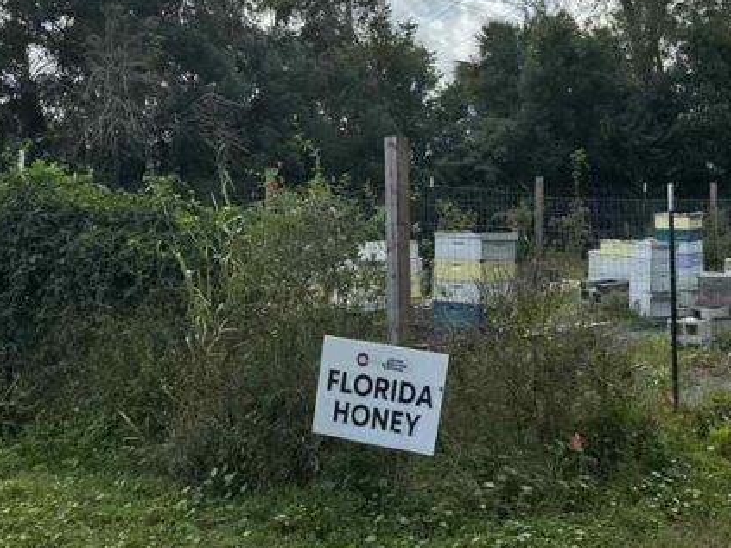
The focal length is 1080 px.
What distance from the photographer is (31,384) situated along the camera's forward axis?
743 centimetres

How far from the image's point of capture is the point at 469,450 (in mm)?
5644

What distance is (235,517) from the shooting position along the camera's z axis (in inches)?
210

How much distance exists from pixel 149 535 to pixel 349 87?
84.9ft

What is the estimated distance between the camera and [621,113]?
89.2 ft

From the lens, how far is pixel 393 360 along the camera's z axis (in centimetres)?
522

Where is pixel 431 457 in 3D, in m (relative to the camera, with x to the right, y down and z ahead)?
(0.34, 0.91, 5.56)

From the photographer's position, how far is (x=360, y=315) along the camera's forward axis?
604 centimetres

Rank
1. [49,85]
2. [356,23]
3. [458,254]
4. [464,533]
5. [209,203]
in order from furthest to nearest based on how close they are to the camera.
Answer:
[356,23] > [49,85] > [458,254] > [209,203] > [464,533]

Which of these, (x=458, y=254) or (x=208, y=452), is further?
(x=458, y=254)

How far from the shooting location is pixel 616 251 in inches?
542

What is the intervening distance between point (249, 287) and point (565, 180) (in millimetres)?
21368

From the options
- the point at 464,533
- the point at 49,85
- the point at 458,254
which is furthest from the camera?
the point at 49,85

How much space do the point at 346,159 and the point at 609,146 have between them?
6930mm

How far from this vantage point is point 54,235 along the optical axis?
7648mm

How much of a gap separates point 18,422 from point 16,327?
72 centimetres

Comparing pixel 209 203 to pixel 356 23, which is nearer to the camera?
pixel 209 203

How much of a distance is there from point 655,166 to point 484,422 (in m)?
22.9

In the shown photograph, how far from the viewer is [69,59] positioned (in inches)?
1059

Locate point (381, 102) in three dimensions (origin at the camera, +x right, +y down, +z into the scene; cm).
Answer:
(46, -483, 3030)

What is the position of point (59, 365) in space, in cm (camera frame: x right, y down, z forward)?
(-192, 56, 735)

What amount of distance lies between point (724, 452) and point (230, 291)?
305 cm

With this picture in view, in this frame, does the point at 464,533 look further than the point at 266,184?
No
